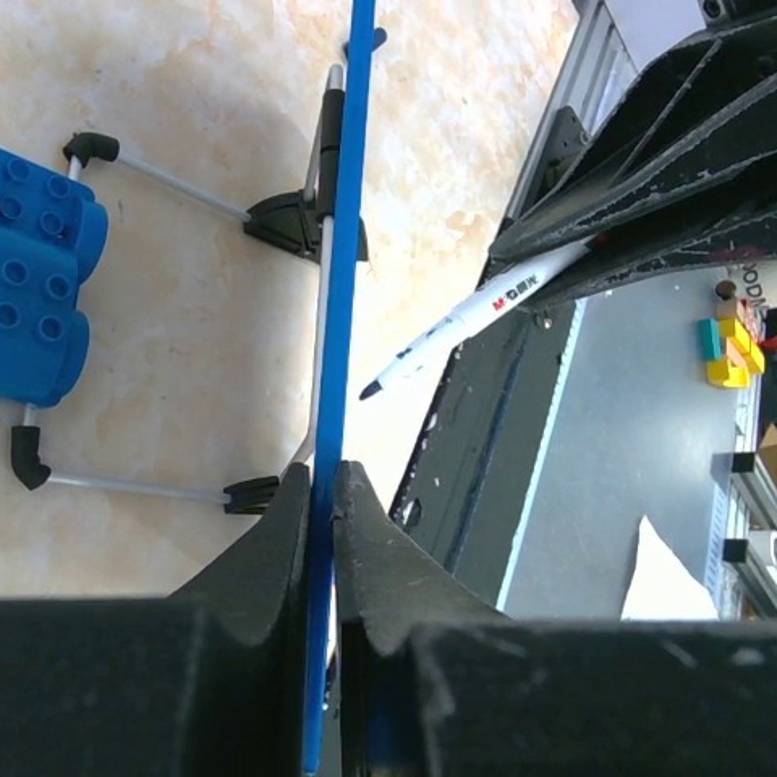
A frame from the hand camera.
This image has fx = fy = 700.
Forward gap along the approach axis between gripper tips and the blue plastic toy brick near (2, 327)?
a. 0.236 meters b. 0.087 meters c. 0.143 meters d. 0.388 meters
b

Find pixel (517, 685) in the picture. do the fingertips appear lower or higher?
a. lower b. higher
b

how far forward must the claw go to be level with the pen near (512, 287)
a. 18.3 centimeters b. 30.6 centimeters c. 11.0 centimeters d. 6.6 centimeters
d

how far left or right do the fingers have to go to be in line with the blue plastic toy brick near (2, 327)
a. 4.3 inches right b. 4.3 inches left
b

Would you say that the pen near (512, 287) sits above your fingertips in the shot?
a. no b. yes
b

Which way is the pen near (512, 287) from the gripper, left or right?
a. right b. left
a

